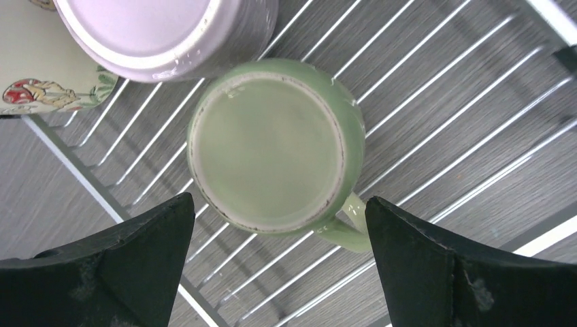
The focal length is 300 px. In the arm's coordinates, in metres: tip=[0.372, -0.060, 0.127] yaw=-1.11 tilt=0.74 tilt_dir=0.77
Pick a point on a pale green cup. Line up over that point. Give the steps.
Pale green cup: at (275, 146)
Spot straight below the gripper: (279, 202)
Gap right in the image ≈ 0.004 m
Gap up in the image ≈ 0.030 m
Image right, in the arm's axes = (cos(yaw), sin(yaw)) = (cos(-1.11), sin(-1.11)) = (0.445, -0.896)
Image up, in the arm's axes = (-sin(yaw), cos(yaw)) = (0.896, 0.445)
Move = gap right × image right + gap up × image up = 0.004 × (0.445, -0.896) + 0.030 × (0.896, 0.445) = (0.029, 0.010) m
New position = tip + move = (0.372, -0.060) + (0.029, 0.010) = (0.401, -0.050) m
Length of the move = √(0.029² + 0.010²) = 0.031 m
Already lined up (within 0.02 m)? 0.031 ≥ 0.02, so no
